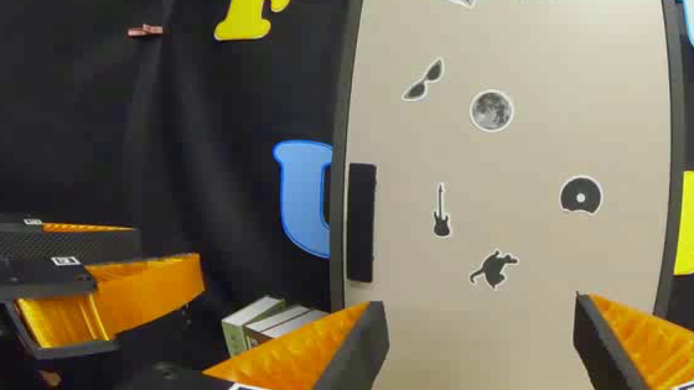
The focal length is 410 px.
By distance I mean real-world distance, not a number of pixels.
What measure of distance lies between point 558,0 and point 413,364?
1.652 feet

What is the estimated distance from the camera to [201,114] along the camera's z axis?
3.176 ft

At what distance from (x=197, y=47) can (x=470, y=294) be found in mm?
954

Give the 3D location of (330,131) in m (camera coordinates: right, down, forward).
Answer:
(-0.039, -0.154, 0.862)

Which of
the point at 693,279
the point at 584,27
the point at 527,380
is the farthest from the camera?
the point at 693,279

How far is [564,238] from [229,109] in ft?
2.724

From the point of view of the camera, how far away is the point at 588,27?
0.319 meters

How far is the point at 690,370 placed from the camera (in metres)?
0.070

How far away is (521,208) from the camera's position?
37.1cm

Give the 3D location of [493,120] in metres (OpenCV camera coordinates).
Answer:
(0.148, -0.085, 0.374)

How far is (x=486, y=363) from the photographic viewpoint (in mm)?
398

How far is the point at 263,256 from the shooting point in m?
0.966

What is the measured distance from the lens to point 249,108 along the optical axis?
0.925m

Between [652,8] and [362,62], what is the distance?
34.2cm

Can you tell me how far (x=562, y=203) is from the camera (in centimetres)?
35.3

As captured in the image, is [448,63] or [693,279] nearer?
[448,63]

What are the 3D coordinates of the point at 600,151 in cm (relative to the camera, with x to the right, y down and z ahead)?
(24.9, -4.2, 33.1)

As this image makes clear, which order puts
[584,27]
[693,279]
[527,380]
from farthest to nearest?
[693,279]
[527,380]
[584,27]

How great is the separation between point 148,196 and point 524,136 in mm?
1012

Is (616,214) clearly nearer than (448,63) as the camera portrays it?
Yes

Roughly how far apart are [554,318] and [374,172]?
0.265 m

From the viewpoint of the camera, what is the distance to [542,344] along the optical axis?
0.372 metres

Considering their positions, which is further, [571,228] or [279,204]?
[279,204]
